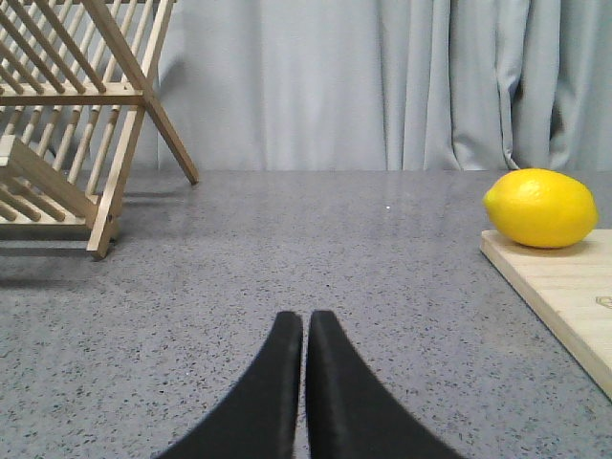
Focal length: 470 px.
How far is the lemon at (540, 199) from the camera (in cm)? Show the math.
Physical size ~ 6.2 cm
Edges: (540, 169), (540, 247)
Apparent size = 247 - 169 = 78 px
Depth = focal length * physical size / apparent size = 470 * 6.2 / 78 = 37.4 cm
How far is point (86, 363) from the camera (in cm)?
28.7
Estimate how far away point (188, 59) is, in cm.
71.3
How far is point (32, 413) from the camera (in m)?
0.247
